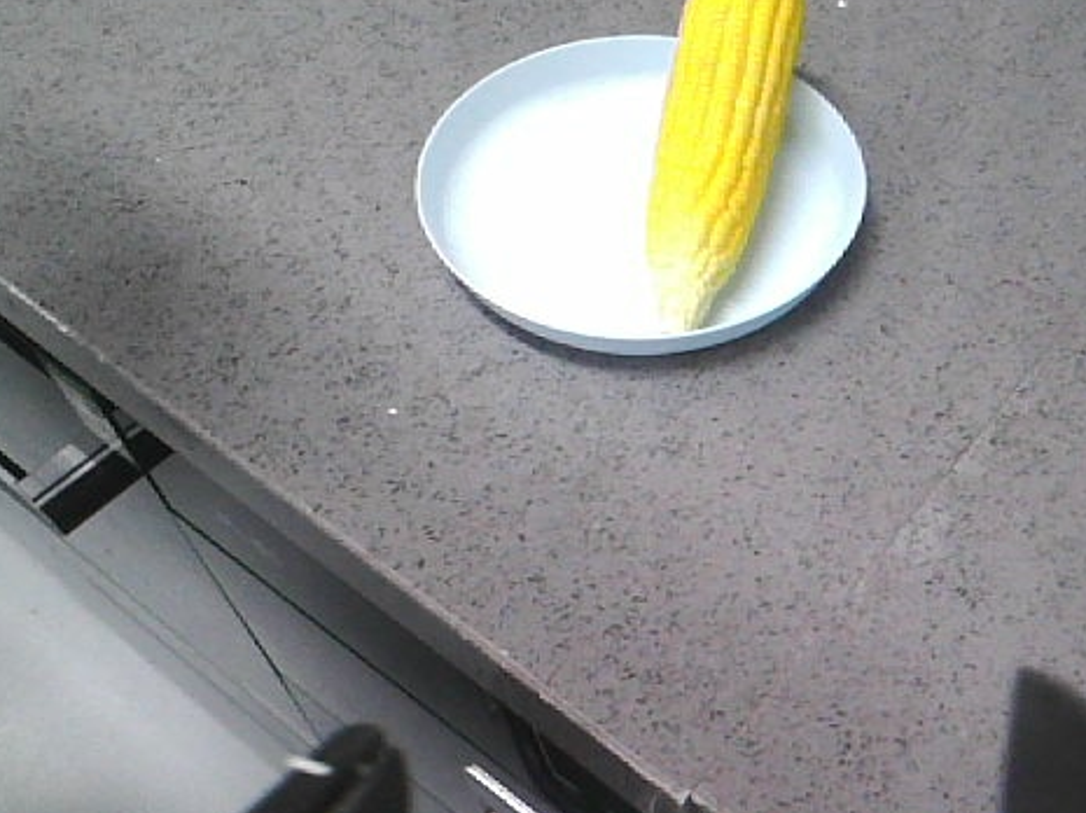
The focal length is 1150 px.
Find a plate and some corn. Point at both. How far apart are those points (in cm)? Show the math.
Plate: at (535, 171), depth ≈ 49.6 cm
Corn: at (741, 10), depth ≈ 46.7 cm
Gap across the image ≈ 10.4 cm
Depth gap = 49.6 - 46.7 = 2.9 cm
Total distance = sqrt(gap across the image^2 + depth gap^2) = sqrt(10.4^2 + 2.9^2) = 10.8 cm
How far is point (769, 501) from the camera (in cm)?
40.6
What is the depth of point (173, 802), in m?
1.100
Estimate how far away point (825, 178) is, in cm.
48.5
